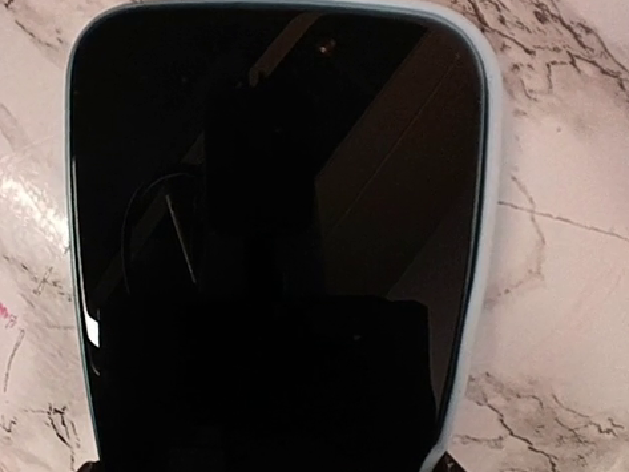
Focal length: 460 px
- Range to the spot at pixel (551, 383)? I need it in cm. Answer in JSON.
- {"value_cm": 10}
- Range to the spot at pixel (259, 11)? I need it in cm. Answer in JSON.
- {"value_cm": 7}
- Range to the spot at pixel (48, 60)? I need it in cm. Answer in JSON.
- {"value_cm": 8}
- Range to the spot at pixel (544, 416)? I need it in cm. Answer in JSON.
- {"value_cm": 10}
